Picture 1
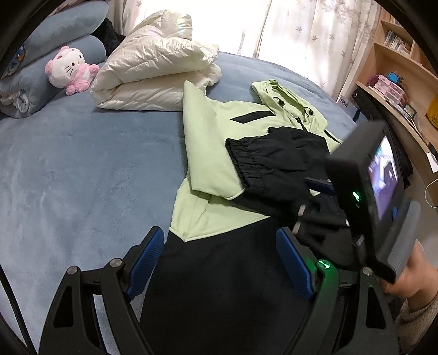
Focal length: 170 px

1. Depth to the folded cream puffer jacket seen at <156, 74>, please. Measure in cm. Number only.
26.9
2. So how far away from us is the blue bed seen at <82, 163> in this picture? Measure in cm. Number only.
21.3
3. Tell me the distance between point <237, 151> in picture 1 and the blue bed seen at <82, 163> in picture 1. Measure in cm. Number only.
25.4
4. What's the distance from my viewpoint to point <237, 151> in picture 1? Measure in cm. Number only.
23.5
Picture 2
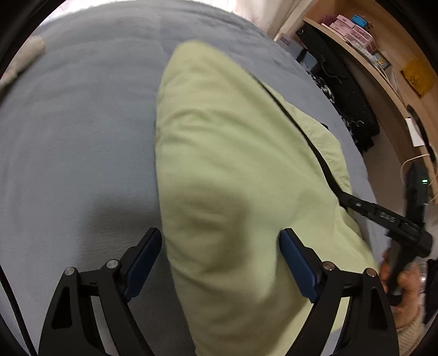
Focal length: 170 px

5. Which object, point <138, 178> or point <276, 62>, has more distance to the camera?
point <276, 62>
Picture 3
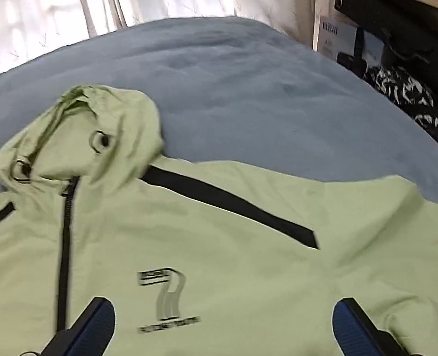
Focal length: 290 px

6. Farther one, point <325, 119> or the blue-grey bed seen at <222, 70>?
blue-grey bed seen at <222, 70>
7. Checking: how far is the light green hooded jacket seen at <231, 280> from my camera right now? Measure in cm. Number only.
22.8
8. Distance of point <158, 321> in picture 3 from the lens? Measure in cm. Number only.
20.5
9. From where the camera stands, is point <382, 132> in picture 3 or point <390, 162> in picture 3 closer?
point <390, 162> in picture 3
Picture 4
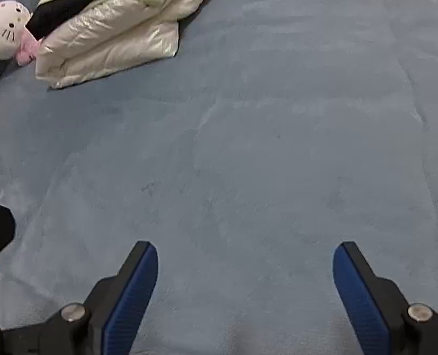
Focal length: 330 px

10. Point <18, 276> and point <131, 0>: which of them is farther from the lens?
point <131, 0>
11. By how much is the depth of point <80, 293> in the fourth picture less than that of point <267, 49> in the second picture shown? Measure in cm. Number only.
6.2
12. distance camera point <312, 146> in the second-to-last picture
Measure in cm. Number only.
37.2
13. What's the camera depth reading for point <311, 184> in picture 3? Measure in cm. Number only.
31.2
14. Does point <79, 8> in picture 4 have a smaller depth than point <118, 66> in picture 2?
No.
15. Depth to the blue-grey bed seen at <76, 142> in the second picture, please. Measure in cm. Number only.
10.4
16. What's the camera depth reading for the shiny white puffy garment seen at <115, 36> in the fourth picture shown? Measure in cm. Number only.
48.7
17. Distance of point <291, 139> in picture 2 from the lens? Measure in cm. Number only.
14.8
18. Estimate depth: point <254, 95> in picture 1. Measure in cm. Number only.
46.9
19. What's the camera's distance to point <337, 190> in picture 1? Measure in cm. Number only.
7.7
